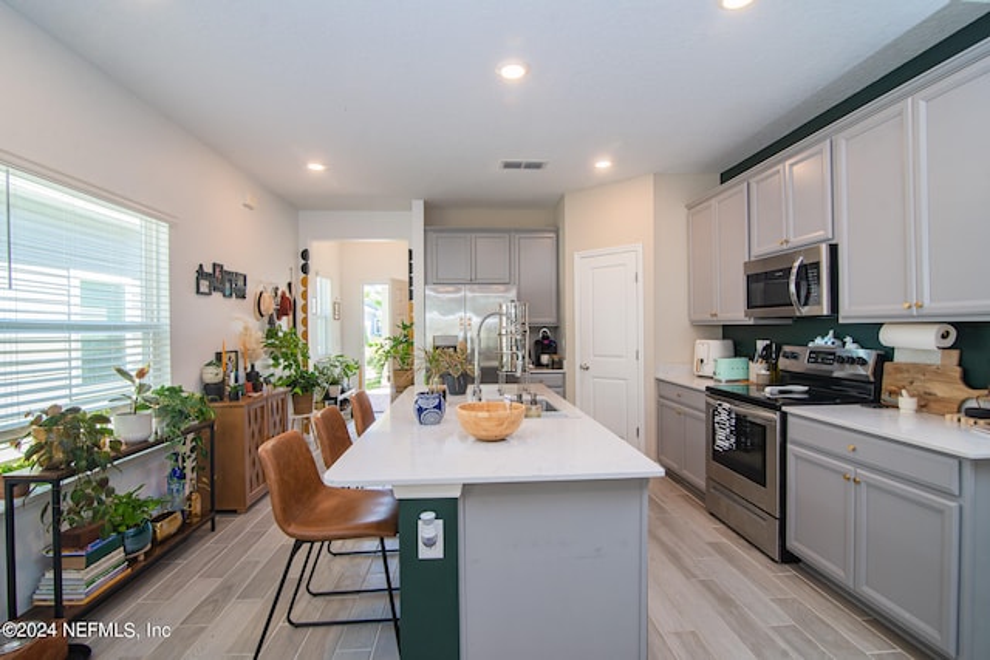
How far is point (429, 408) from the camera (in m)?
2.26
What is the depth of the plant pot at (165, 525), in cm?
266.1
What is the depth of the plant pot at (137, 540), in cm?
239.8
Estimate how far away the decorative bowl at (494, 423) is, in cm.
185.8
